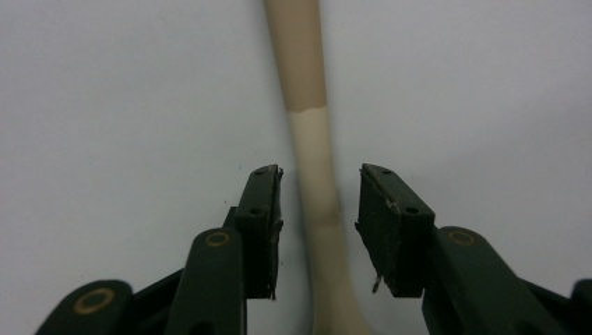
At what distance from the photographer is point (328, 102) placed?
11.8 centimetres

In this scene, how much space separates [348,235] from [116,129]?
0.10 m

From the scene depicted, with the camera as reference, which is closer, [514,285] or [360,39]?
[514,285]

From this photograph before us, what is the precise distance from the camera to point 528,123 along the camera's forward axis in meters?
0.12

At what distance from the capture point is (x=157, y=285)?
0.215ft

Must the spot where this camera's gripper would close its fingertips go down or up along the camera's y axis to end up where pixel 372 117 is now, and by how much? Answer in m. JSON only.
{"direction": "up", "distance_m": 0.026}

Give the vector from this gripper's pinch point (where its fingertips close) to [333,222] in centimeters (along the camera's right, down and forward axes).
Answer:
(0.4, 1.5, 0.2)

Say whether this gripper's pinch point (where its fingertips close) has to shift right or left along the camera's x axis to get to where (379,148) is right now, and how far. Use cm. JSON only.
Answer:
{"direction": "right", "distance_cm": 2.3}

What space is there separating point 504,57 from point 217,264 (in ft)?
0.43

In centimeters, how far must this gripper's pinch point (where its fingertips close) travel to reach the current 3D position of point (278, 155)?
2.1

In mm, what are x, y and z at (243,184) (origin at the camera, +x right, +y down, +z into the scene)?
(-20, 7, 117)

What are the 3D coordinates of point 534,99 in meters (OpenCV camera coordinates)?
(0.096, -0.027, 0.120)

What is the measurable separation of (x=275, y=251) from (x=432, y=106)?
0.278 ft

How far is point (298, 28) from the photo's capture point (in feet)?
0.36

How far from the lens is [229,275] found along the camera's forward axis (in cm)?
5.9

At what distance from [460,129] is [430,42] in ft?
0.12

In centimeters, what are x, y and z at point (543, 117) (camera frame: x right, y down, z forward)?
(10.0, -1.9, 12.0)

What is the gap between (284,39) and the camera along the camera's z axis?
11.2cm

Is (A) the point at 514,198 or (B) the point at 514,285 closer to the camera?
(B) the point at 514,285

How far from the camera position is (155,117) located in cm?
11.7

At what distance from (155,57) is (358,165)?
0.293ft

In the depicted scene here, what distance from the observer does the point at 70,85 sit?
11.6 centimetres

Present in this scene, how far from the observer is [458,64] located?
119 mm

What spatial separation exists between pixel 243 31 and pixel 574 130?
0.452ft

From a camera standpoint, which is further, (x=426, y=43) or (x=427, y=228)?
(x=426, y=43)
